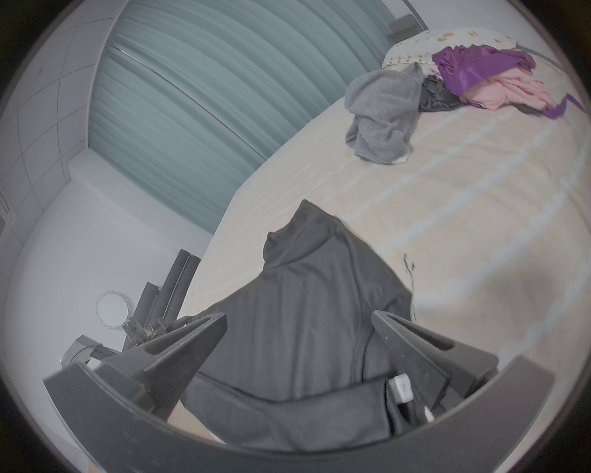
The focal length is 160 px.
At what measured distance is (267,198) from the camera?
594 mm

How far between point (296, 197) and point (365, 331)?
34.8 centimetres

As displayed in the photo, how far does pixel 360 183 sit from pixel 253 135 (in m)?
1.452

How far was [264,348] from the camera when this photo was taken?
8.43 inches

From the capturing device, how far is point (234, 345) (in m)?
0.264

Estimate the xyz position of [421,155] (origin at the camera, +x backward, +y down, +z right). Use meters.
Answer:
(-0.194, -0.129, 0.199)

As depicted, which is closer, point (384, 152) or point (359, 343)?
point (359, 343)

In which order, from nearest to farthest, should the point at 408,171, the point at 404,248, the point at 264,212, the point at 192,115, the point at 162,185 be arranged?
the point at 404,248 → the point at 408,171 → the point at 264,212 → the point at 192,115 → the point at 162,185

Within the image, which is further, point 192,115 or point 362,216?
point 192,115

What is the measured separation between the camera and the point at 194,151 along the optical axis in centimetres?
147.5

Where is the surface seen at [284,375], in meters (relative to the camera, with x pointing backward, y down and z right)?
(-0.166, 0.177, -0.014)

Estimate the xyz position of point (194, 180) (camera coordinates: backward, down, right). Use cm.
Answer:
(-178.9, -72.5, -129.6)

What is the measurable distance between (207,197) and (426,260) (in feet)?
7.799

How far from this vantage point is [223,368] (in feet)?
0.805

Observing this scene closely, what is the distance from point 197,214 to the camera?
2.294 metres

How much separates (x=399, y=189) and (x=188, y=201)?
2602 millimetres

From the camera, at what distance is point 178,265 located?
1.916 m

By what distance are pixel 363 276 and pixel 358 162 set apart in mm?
247

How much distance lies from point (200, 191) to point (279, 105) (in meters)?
1.492

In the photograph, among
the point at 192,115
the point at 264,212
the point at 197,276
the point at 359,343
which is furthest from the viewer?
the point at 192,115

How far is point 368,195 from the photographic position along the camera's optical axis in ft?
0.777

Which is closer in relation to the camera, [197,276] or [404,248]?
[404,248]

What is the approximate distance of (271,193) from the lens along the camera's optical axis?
1.948 ft
